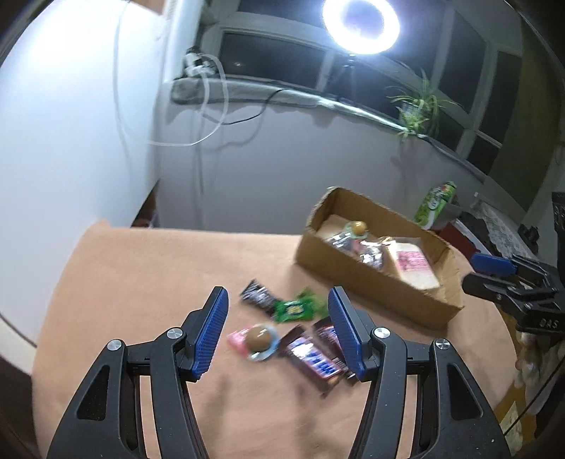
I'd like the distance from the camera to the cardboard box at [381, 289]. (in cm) 24.6 centimeters
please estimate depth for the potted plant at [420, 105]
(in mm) 546 millimeters
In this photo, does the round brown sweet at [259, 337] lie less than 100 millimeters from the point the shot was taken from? no
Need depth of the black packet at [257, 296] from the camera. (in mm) 236 millimeters
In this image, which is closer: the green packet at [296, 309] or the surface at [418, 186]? the green packet at [296, 309]
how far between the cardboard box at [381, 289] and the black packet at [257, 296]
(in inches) 6.1 inches
